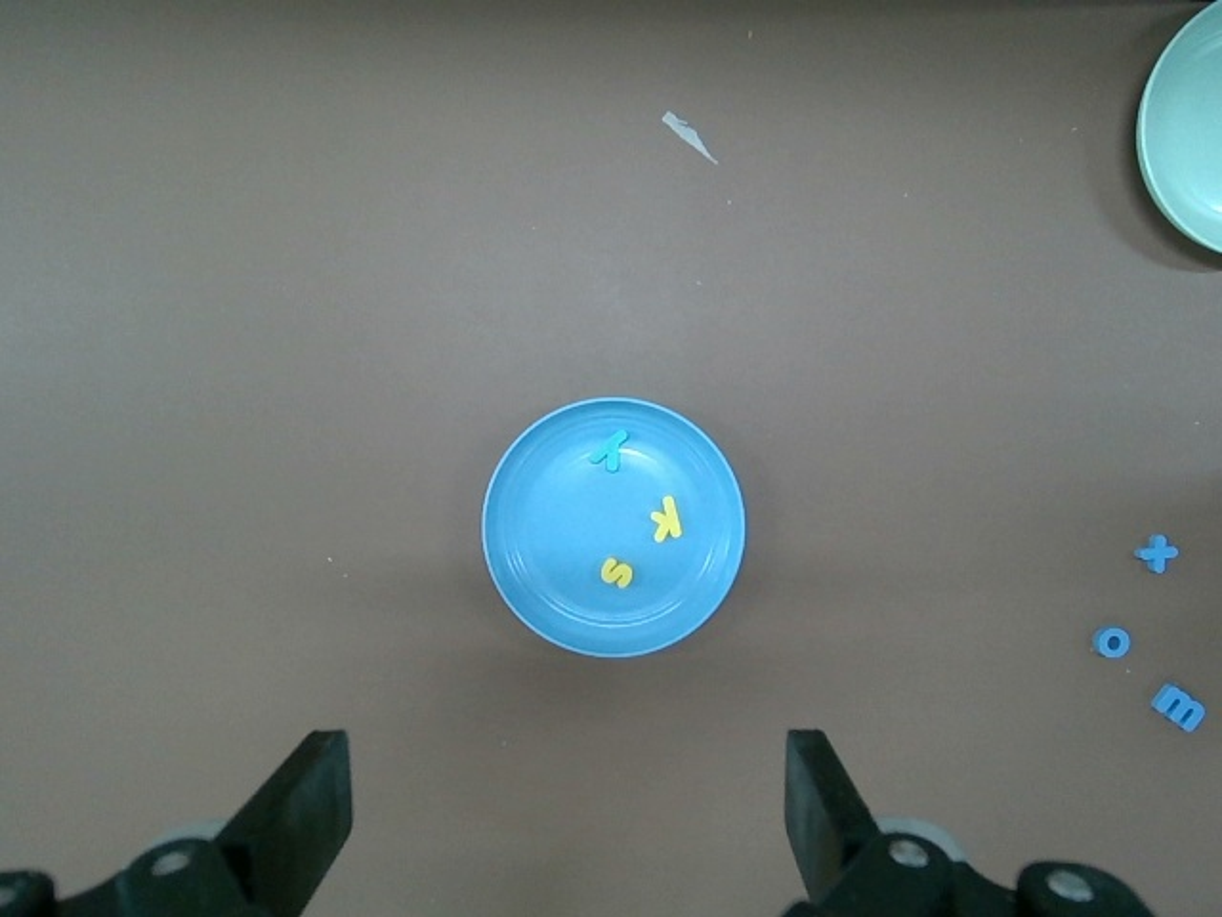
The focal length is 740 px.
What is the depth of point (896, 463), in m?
0.58
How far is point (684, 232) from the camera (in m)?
0.57
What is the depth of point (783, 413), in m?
0.58
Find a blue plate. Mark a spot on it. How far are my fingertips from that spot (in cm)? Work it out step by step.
Where the fingertips would meet: at (570, 746), depth ≈ 16.4 cm
Blue plate: at (613, 505), depth ≈ 57.5 cm
Forward = object depth − fingertip depth = 57.5 − 16.4 = 41.1 cm
Right of the fingertips ≈ 0.8 cm
Down from the fingertips ≈ -3.2 cm
Total distance = √(forward² + right² + down²) = √(41.1² + 0.8² + (-3.2)²) = 41.2 cm
